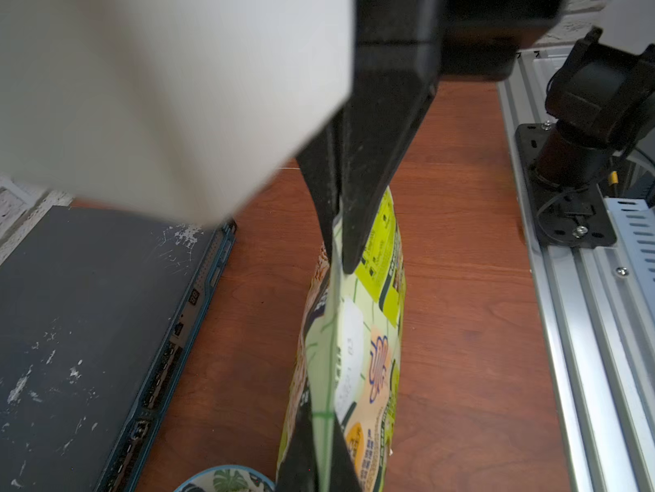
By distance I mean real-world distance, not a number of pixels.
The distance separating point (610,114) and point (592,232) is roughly 11.8 centimetres.
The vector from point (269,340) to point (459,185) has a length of 31.7 centimetres.
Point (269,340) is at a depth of 29.9 centimetres.
